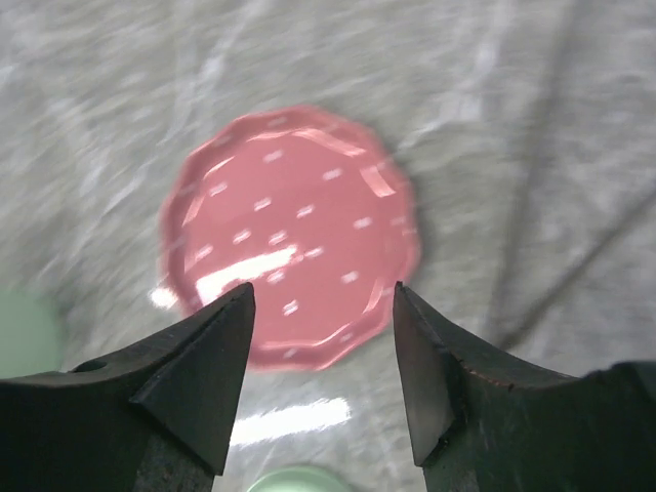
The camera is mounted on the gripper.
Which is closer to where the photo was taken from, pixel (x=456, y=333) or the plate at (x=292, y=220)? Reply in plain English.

Pixel (x=456, y=333) is closest.

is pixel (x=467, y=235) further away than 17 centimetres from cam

Yes

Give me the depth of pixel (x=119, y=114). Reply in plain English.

Approximately 35.5 centimetres.

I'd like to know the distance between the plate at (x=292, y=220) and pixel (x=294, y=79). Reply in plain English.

They're about 11.8 centimetres apart.

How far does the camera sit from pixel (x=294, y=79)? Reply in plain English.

It's roughly 32.8 centimetres from the lens.

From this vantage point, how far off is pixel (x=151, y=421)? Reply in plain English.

The camera is 7.0 centimetres from pixel (x=151, y=421).

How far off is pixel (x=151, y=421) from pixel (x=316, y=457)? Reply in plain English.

They're about 26.6 centimetres apart.

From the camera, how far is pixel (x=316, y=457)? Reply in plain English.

Estimated at 30.1 centimetres.

